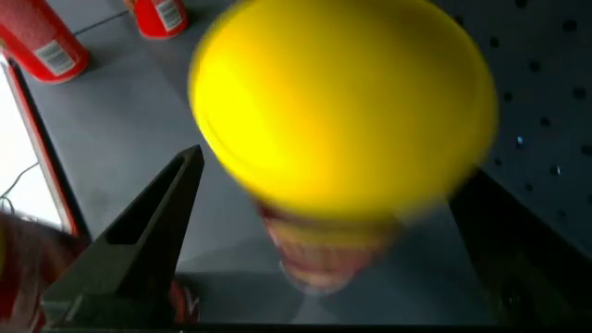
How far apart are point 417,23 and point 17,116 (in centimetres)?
43.7

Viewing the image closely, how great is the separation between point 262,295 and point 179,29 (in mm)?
323

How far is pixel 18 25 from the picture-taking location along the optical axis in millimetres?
293

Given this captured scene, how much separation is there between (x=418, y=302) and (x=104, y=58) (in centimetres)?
43.0

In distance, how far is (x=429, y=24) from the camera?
0.065m

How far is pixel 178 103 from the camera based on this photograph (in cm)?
33.9

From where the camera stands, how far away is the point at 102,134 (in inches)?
12.60

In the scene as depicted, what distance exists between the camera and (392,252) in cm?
25.1

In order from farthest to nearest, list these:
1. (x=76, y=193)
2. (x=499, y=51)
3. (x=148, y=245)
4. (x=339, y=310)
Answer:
(x=76, y=193) > (x=339, y=310) > (x=499, y=51) > (x=148, y=245)

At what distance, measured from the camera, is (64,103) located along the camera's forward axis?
1.122 feet

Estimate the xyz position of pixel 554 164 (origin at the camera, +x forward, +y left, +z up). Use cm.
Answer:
(19.6, -16.7, 0.2)

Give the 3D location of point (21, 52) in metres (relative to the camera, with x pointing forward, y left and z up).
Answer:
(0.314, 0.282, 0.119)

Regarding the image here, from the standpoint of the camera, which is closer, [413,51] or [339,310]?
[413,51]

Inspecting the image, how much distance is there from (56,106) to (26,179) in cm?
8.7

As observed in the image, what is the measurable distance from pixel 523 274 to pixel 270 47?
80mm

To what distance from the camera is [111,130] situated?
322 millimetres

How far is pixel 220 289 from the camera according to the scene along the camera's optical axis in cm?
24.2

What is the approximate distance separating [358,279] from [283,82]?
0.217m

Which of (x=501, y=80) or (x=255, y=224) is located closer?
(x=501, y=80)

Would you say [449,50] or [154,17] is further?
[154,17]

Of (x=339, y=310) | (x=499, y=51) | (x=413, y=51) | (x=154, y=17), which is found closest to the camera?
(x=413, y=51)

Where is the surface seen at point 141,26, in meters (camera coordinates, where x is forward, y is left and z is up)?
(0.361, 0.183, 0.168)

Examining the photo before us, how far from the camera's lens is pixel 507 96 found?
199mm
